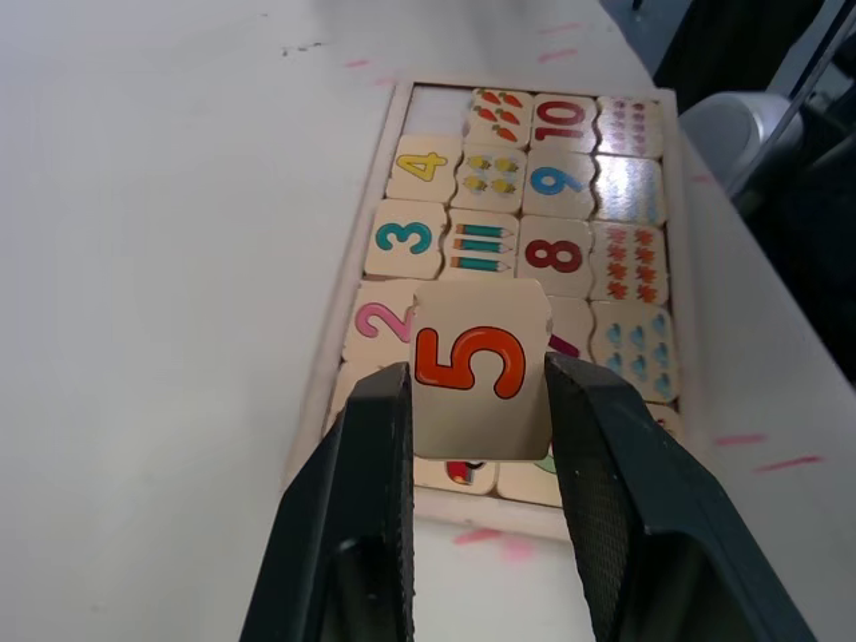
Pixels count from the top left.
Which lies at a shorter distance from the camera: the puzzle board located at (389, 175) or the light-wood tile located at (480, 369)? light-wood tile
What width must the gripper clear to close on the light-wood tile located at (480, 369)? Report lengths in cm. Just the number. 2.5
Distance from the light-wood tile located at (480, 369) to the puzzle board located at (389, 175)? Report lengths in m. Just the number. 0.157
